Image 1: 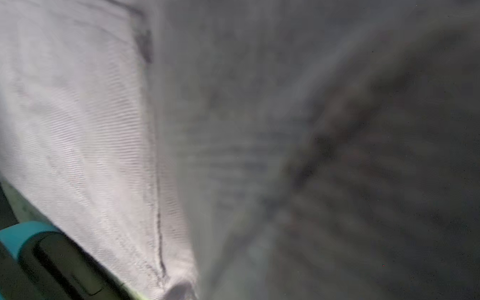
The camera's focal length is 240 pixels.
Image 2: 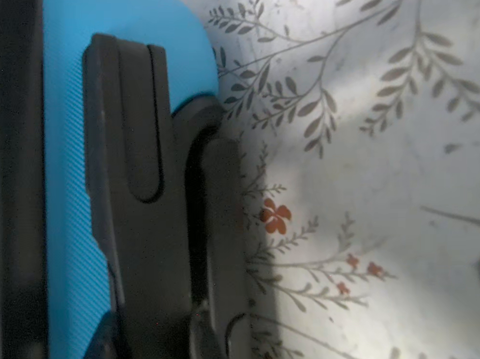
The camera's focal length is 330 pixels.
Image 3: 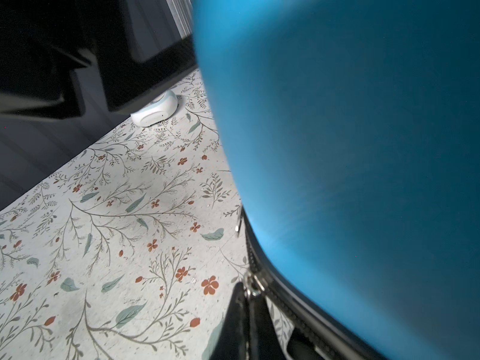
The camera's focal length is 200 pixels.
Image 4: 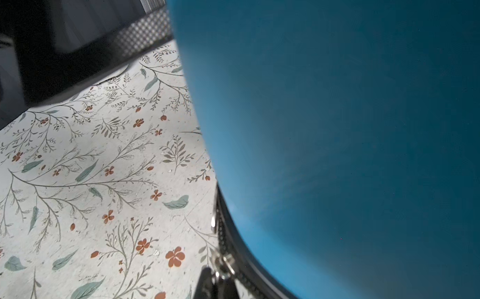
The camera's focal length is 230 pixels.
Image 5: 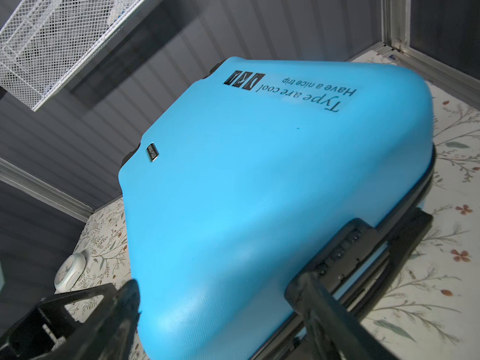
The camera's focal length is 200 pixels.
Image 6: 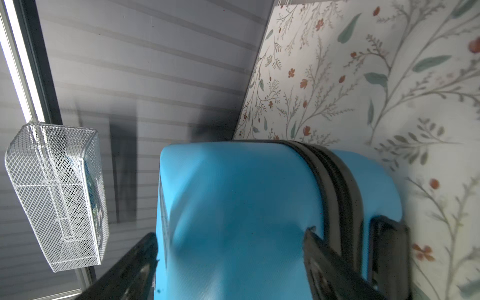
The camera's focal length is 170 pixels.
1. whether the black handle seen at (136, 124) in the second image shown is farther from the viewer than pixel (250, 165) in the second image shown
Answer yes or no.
no
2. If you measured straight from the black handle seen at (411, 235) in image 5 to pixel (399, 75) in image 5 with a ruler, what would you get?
14.3cm
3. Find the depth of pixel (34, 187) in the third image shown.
42.6cm
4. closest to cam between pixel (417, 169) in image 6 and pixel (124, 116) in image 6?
pixel (417, 169) in image 6
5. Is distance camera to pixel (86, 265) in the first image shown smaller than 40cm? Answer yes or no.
yes
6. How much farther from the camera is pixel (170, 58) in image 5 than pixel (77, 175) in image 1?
34.1cm
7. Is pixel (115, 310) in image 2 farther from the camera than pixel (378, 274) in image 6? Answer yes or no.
no
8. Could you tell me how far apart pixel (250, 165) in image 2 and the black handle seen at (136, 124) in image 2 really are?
7.3cm
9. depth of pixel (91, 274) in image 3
24.7cm
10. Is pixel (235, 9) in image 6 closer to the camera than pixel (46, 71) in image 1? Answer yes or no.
no
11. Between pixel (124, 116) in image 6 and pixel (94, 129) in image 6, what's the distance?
6.9cm
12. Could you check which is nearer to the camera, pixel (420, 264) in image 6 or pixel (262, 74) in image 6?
pixel (420, 264) in image 6
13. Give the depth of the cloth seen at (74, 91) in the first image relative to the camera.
11.5cm
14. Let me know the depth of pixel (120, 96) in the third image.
8.1cm
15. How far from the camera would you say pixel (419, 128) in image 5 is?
15.4cm
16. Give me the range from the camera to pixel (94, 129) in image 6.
37.9cm
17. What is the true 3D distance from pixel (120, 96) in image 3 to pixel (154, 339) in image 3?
19.2cm
